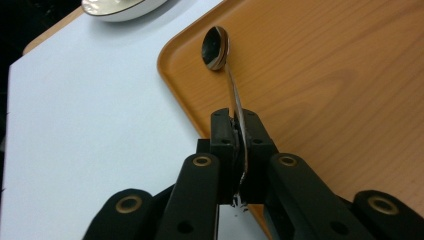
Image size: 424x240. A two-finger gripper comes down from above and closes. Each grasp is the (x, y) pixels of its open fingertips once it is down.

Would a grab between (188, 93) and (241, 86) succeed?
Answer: No

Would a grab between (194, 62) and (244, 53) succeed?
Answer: Yes

